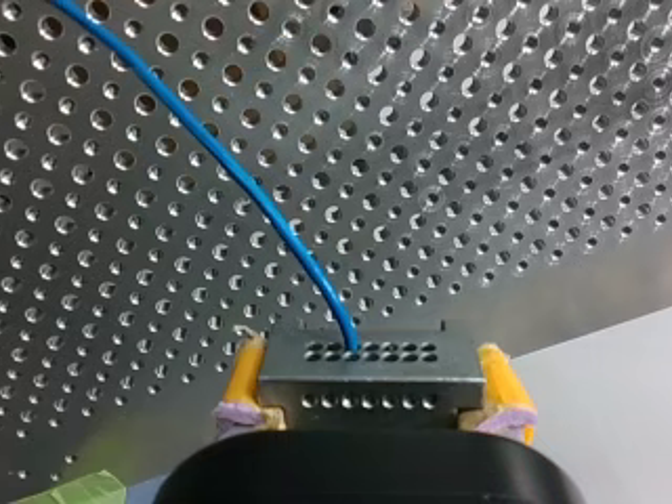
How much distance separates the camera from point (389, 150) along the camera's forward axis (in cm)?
30.6

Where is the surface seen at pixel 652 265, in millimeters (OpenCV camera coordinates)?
(185, 8, 364)

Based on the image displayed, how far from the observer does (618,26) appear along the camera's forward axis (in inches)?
11.33

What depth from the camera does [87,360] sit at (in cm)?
34.9

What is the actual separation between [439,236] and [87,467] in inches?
10.11

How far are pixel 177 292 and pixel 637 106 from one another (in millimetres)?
252

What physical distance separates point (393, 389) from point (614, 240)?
0.920ft

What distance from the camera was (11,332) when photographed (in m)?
0.334

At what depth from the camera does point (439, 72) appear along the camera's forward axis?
0.292 meters

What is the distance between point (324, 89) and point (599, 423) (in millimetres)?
648

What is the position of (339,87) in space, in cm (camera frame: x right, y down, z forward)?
(0.2, -7.5, 29.1)

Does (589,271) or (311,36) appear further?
(589,271)

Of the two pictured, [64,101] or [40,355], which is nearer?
[64,101]

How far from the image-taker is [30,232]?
0.306m

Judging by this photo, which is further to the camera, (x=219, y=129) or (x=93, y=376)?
(x=93, y=376)

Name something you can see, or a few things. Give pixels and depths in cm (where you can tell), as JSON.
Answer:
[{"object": "cable", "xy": [238, 173]}, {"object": "grey connector", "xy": [368, 368], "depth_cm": 11.5}]

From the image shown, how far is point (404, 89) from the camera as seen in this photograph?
294mm

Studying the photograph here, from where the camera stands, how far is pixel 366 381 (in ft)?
0.371
